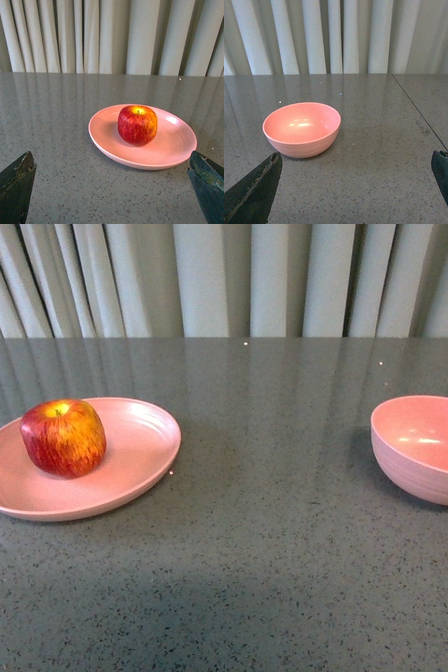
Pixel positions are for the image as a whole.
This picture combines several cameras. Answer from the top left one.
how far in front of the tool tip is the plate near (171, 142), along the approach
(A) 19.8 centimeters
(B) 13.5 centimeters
A
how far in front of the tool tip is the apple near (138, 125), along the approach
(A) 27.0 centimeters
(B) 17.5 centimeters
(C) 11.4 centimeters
B
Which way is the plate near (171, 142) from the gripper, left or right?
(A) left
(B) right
B
